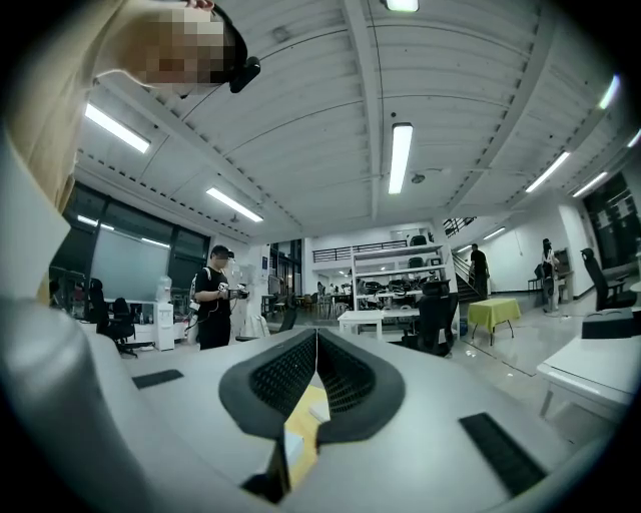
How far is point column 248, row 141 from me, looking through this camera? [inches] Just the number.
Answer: 63.8
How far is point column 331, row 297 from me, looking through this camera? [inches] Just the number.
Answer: 214.7
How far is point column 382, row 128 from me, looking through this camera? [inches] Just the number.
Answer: 58.2
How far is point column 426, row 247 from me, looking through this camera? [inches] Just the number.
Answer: 107.1
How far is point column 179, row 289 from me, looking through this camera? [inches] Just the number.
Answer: 115.5
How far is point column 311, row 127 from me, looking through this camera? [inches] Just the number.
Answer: 59.5
